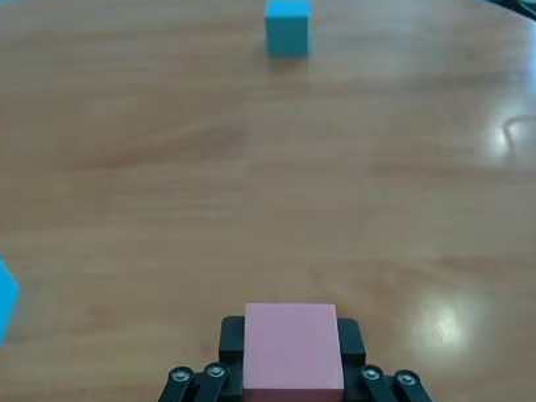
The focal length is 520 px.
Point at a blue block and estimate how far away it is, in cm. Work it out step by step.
Location: (287, 13)
Edge pixels: (266, 26), (308, 26)
Apparent size = 308 - 266 = 42 px
Physical size ~ 2.9 cm
Depth = focal length * physical size / apparent size = 520 * 2.9 / 42 = 35.9 cm
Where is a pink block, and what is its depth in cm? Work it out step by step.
Location: (291, 340)
Edge pixels: (244, 367), (341, 367)
Apparent size = 341 - 244 = 97 px
Physical size ~ 2.8 cm
Depth = focal length * physical size / apparent size = 520 * 2.8 / 97 = 15.0 cm
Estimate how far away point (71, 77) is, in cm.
37.0
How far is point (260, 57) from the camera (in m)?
0.37
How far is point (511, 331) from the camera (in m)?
0.20
